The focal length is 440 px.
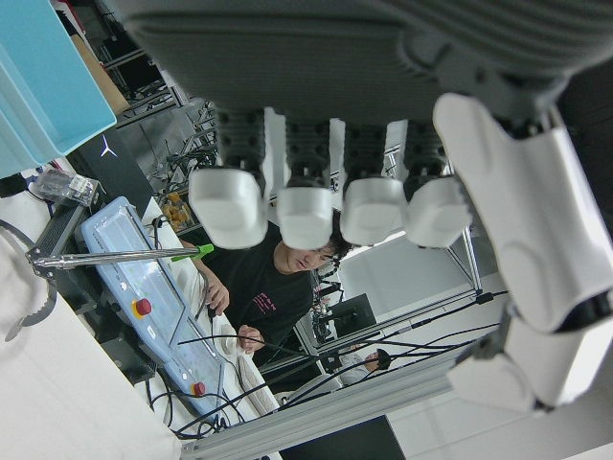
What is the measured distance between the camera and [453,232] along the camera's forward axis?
0.480 ft

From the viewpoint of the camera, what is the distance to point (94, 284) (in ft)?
2.448

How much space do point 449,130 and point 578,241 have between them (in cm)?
2.9

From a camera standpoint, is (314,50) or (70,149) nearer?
(314,50)

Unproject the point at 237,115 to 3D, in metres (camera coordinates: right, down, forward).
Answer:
(-0.021, -0.034, 0.132)

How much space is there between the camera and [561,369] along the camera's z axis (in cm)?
8.6

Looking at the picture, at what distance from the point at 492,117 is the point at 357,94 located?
3.1 centimetres

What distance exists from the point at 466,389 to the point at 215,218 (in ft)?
0.278

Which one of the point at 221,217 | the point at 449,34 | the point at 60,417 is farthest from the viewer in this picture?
the point at 60,417

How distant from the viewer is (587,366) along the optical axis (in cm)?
8.8

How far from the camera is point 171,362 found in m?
0.955

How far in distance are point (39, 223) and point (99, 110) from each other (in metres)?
0.222

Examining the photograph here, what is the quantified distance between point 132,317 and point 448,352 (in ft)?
1.794

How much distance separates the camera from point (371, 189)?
15.3 centimetres

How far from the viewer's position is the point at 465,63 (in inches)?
2.87

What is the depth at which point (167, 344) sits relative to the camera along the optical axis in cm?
83.6

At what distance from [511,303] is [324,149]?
0.275 ft

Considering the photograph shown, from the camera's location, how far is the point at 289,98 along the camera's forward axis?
0.324ft

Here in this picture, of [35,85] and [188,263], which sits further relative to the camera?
[188,263]

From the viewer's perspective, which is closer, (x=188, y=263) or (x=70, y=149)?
(x=70, y=149)

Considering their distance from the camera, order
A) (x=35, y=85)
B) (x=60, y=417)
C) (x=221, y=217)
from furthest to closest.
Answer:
1. (x=35, y=85)
2. (x=60, y=417)
3. (x=221, y=217)

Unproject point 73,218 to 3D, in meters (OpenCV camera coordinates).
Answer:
(-0.409, -0.016, 0.770)

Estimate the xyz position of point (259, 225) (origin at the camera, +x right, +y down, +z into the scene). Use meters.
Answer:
(-0.016, -0.001, 0.142)
